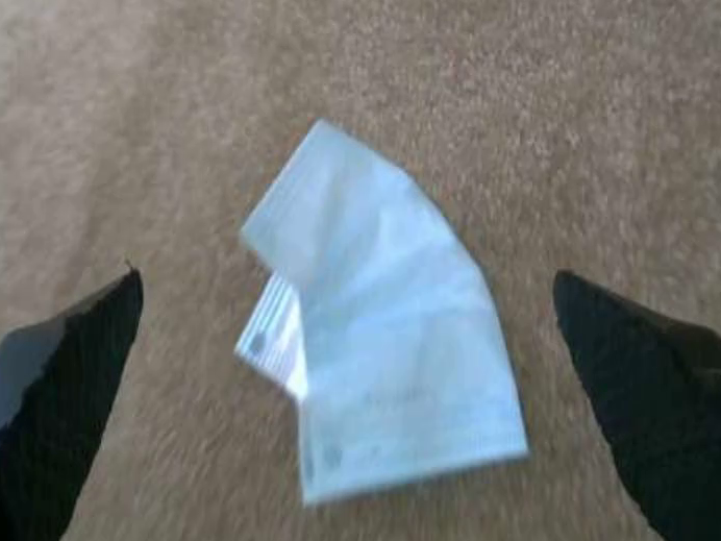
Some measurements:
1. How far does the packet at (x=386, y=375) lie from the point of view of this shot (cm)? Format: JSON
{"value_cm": 21}
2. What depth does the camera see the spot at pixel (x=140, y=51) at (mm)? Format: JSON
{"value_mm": 298}
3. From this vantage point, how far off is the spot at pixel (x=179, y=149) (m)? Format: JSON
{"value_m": 0.28}
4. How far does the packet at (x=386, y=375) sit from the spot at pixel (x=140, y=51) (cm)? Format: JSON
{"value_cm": 21}
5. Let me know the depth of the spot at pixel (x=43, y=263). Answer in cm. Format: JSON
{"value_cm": 27}
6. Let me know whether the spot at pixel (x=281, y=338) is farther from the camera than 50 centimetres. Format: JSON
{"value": false}
